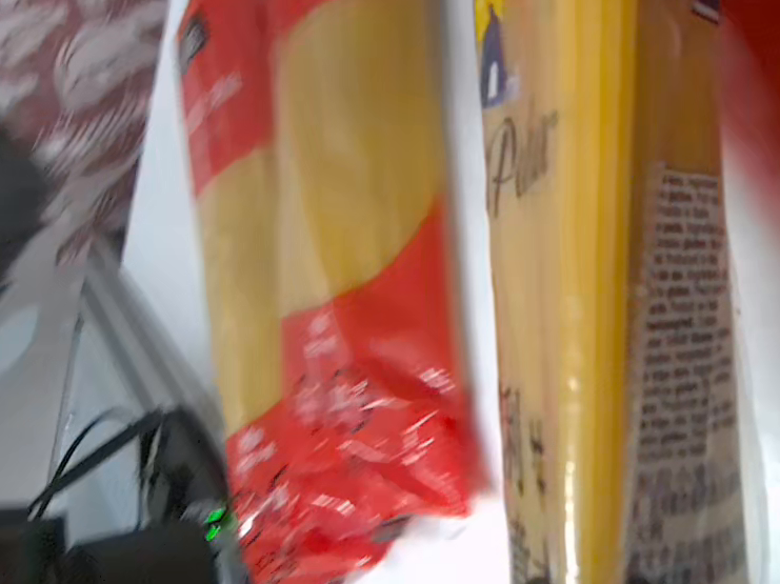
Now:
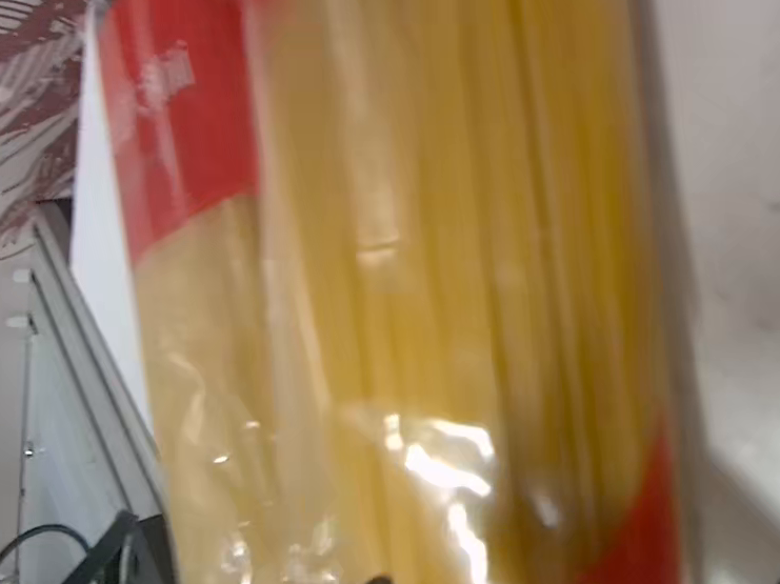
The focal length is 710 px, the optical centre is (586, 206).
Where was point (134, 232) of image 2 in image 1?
[199, 177]
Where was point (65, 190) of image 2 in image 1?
[118, 217]
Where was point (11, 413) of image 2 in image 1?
[52, 402]
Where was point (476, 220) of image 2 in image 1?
[370, 111]
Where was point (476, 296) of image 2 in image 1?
[369, 141]
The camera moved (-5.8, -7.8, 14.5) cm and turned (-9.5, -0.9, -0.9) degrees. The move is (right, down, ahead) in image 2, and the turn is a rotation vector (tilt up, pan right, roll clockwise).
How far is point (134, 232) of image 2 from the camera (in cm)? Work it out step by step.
Match in image 1: (199, 177)
Lens distortion: small
Without the rotation = (199, 177) rotated by (9.5, 0.9, 0.9) degrees = (207, 52)
Parallax in y = 52 - 232 = -180 px
Pixels from centre = 52 - 206 = -154 px
Depth = (focal length * move down - pixels from centre * move ahead) / parallax = (710 * (-7.8) - (-154) * 14.5) / (-180) = (-5538 - (-2233)) / (-180) = -3305 / (-180) = 18.4 cm
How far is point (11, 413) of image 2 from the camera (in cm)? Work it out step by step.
Match in image 1: (52, 402)
Lens distortion: small, but non-square pixels can throw off triangulation
Estimated depth: about 44.9 cm
